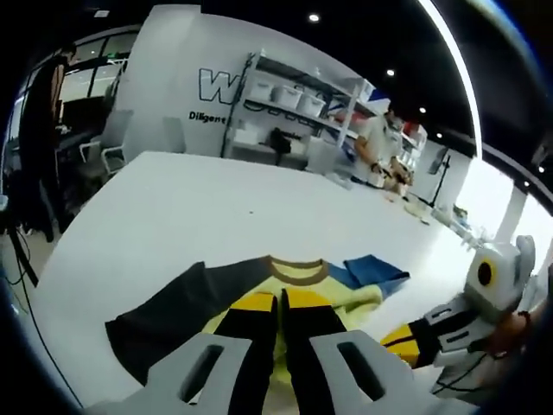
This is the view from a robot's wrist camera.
Prompt: The point at 236,92: how much farther than the point at 250,99?
1. 1.3 feet 2. 2.7 feet
Response: 1.

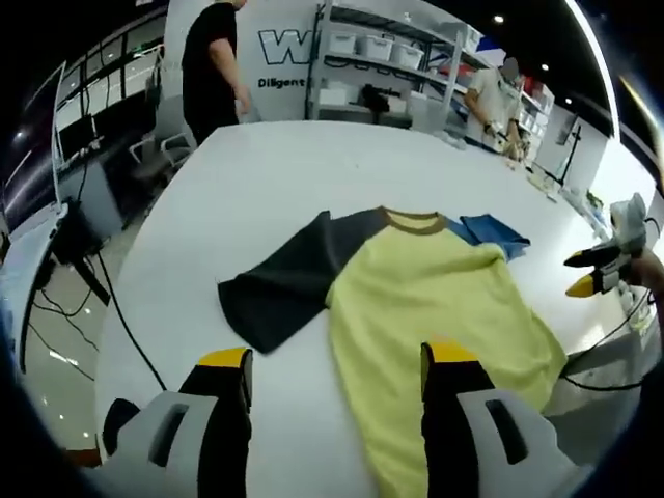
Prompt: The shelves located at 391,65: how much farther than the white table located at 260,176?
1. 2.0 feet 2. 3.6 feet
Response: 2.

